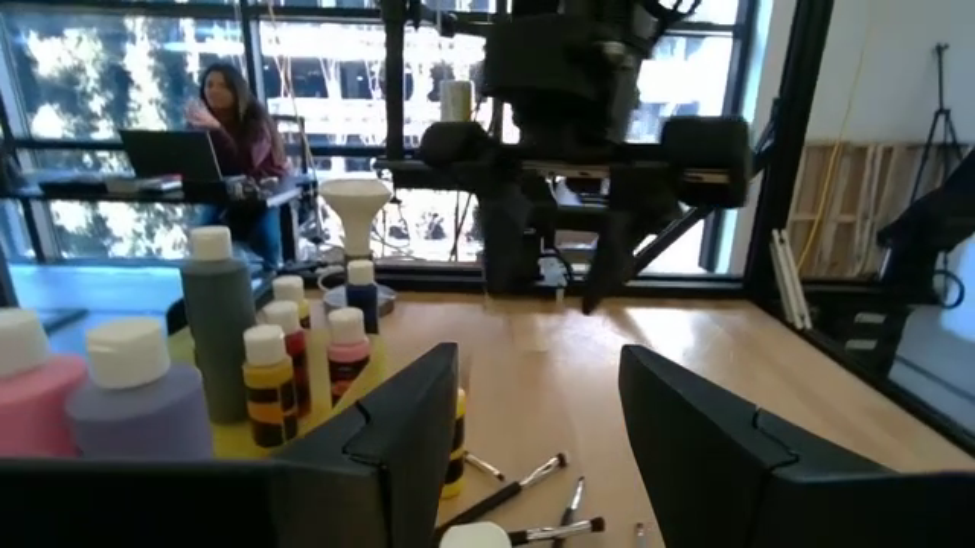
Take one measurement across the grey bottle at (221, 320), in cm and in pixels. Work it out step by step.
Physical size ≈ 16.2 cm
Edge pixels: (207, 228), (238, 420)
Size in pixels = √((238 - 207)² + (420 - 228)²) = 194 px
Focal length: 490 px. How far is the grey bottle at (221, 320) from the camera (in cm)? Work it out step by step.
Distance = focal length · physical size / size in pixels = 490 · 16.2 / 194 = 40.9 cm
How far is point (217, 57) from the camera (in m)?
2.968
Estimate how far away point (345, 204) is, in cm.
61.2
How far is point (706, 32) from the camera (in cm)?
321.2
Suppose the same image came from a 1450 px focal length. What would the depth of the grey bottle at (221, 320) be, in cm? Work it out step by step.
Distance = focal length · physical size / size in pixels = 1450 · 16.2 / 194 = 121.1 cm
